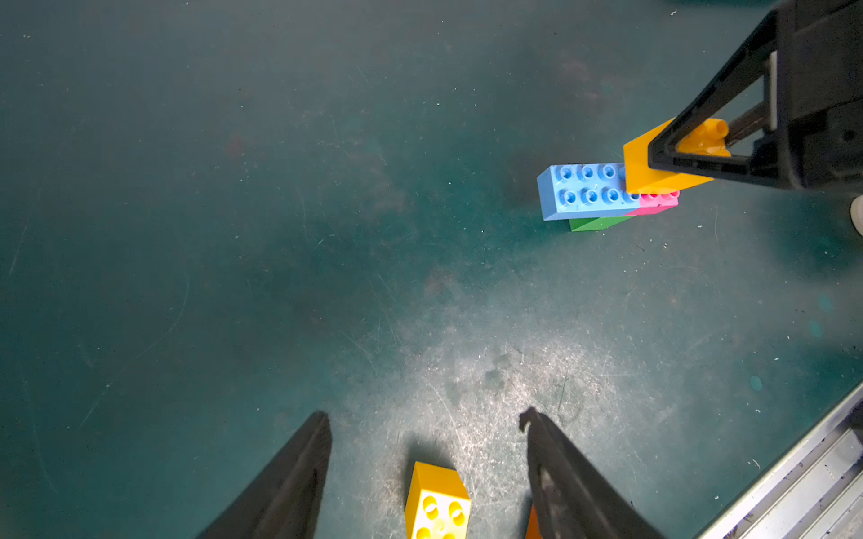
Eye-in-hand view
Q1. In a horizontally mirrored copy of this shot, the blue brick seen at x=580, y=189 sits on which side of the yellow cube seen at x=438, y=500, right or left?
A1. Left

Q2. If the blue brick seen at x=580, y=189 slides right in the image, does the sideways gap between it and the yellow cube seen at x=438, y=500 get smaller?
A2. No

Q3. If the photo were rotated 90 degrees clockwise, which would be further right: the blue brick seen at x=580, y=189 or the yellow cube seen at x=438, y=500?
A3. The blue brick

